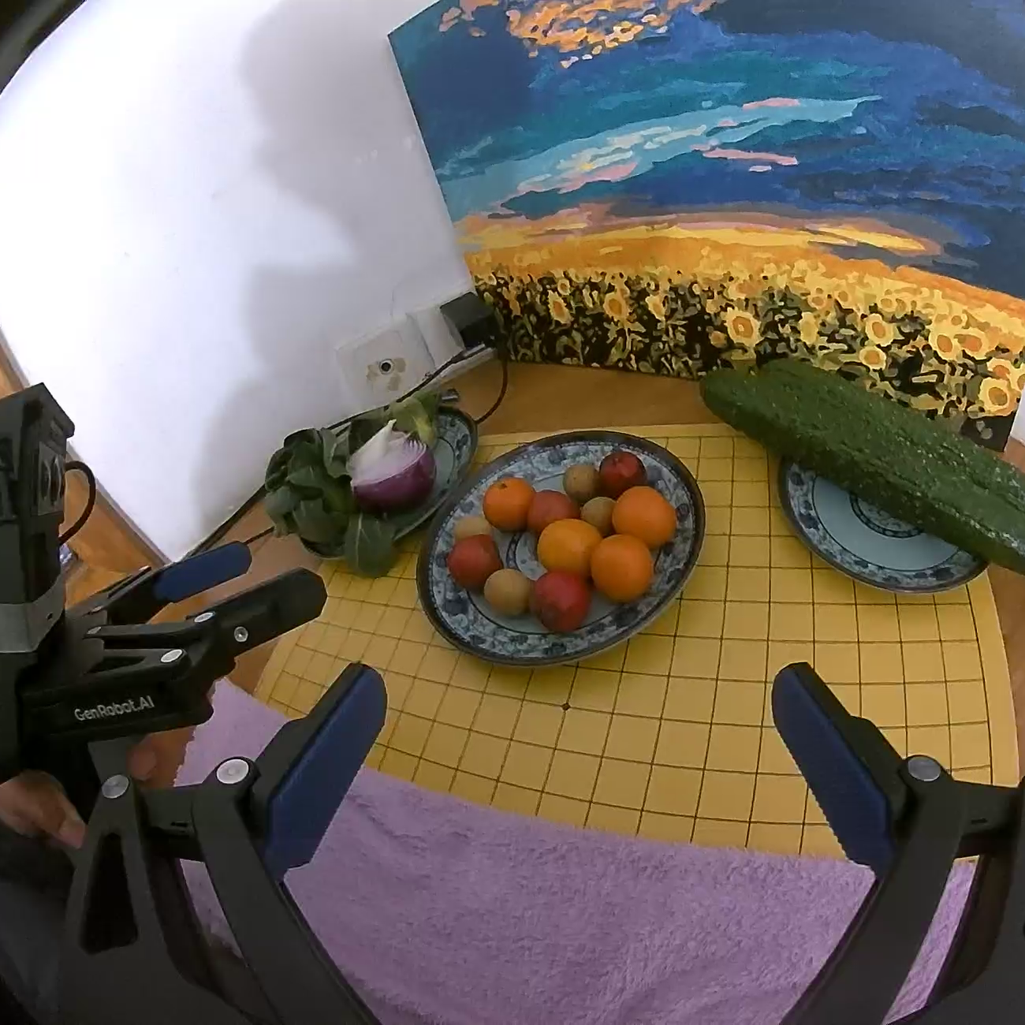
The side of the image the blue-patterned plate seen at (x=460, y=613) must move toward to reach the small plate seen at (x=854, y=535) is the right.
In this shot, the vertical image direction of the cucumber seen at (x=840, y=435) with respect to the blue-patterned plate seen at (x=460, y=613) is up.
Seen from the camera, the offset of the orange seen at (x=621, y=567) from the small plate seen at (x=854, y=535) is 13.4cm to the left, 1.5cm down and 0.5cm back.
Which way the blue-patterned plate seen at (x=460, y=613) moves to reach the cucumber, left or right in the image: right.
